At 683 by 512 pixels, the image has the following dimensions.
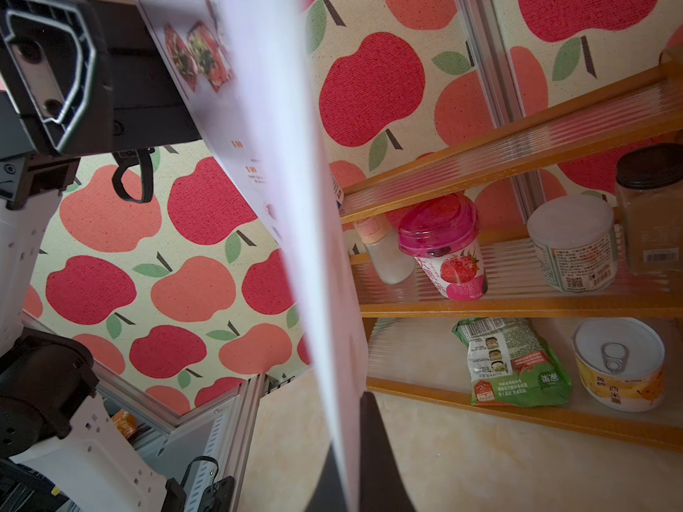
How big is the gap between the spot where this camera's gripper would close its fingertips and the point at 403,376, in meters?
0.456

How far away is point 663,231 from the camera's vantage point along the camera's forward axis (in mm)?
228

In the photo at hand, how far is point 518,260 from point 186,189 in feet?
1.819

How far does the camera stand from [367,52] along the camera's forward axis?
0.446 meters

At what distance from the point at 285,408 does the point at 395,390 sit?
0.872ft

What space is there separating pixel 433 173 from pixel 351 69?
9.17 inches

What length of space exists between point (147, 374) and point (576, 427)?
0.873 m

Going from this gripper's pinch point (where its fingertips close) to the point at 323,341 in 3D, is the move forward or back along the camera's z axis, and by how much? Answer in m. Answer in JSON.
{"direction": "back", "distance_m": 0.028}

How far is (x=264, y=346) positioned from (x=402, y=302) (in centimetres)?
42.8

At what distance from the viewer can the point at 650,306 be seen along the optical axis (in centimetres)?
23.5

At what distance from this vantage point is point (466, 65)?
46.0cm

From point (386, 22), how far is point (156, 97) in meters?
0.416

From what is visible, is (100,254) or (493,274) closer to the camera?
(493,274)

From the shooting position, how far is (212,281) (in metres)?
0.632

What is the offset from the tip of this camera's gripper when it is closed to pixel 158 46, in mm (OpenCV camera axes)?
(-95, -144, 46)

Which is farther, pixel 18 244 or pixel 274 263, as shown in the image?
pixel 274 263

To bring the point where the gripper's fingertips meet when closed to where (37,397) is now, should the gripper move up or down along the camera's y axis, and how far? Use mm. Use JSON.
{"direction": "down", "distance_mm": 78}

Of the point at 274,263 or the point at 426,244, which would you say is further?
the point at 274,263

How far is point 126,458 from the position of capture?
0.385 meters

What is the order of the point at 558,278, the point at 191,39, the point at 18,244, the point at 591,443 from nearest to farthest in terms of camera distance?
the point at 191,39 < the point at 18,244 < the point at 558,278 < the point at 591,443

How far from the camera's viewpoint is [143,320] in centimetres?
67.2

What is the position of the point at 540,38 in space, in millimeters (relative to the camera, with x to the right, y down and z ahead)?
(269, -275, 366)

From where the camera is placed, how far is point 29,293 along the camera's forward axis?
63.0 cm

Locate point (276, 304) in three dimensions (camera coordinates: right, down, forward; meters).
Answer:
(-0.147, 0.102, 0.667)

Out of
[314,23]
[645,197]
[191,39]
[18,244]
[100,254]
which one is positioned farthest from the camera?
[100,254]

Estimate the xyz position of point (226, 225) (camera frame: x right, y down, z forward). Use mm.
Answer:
(-222, -57, 571)

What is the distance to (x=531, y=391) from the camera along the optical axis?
360mm
